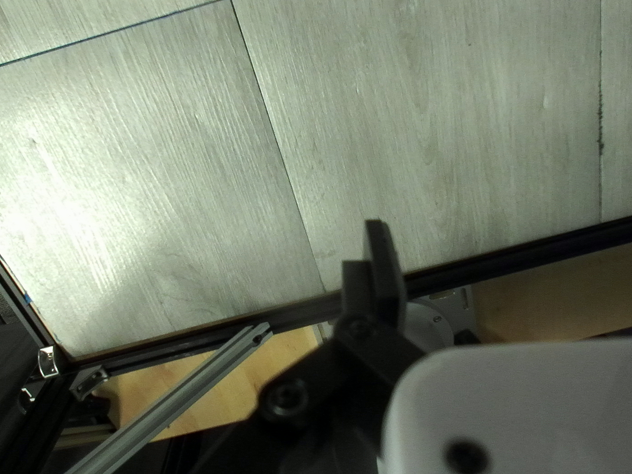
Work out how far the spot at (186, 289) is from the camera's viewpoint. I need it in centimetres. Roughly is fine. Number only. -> 52
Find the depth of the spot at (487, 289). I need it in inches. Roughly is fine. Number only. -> 21
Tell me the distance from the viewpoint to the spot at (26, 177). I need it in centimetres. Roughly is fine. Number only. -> 45
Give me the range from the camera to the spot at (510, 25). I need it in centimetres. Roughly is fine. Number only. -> 40
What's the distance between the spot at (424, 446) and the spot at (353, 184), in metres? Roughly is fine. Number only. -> 0.41
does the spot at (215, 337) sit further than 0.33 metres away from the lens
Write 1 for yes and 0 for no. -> 1
